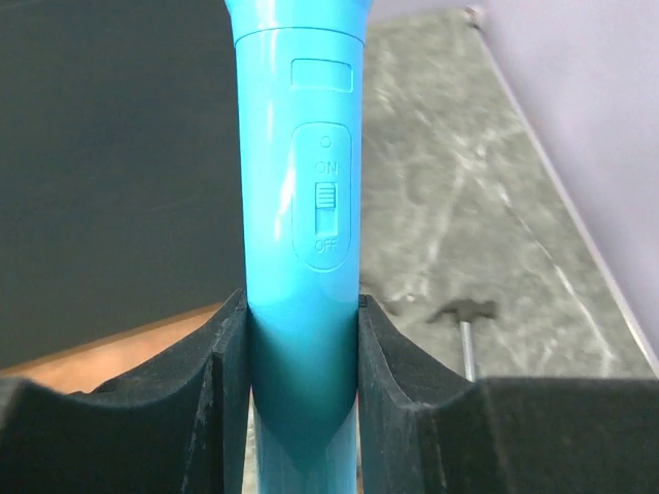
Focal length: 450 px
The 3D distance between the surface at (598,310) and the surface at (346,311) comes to 41.8 centimeters.
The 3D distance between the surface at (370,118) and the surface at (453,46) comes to 16.5 centimeters.
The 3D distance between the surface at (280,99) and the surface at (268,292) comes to 4.9 centimeters.
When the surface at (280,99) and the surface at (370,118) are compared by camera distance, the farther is the surface at (370,118).
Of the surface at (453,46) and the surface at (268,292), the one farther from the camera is the surface at (453,46).
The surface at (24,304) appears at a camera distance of 36.3 centimeters.
